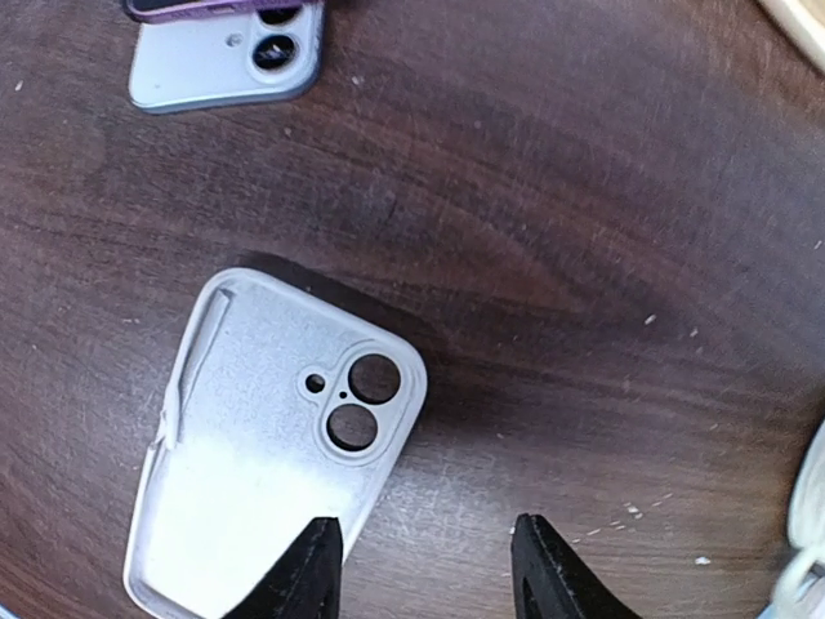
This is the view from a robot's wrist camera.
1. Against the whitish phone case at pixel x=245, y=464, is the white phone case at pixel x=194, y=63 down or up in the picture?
up
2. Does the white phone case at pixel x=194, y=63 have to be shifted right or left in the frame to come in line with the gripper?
right
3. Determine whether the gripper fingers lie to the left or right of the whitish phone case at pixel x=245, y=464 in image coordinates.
right
